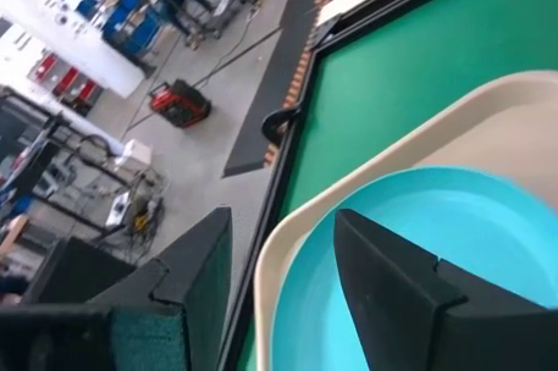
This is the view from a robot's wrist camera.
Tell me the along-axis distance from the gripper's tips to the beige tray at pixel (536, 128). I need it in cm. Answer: 21.5 centimeters.
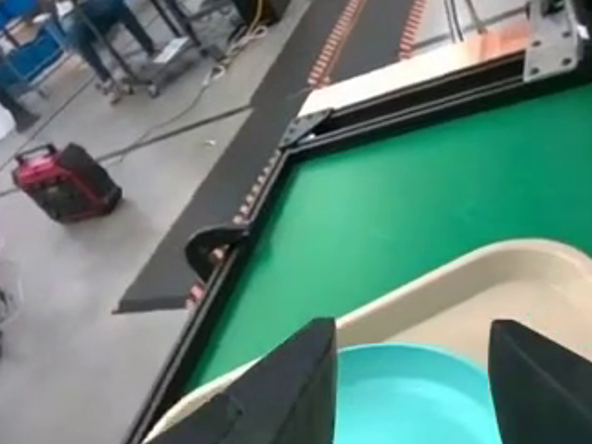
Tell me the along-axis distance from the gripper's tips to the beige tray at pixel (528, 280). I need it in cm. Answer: 27.3 centimeters.
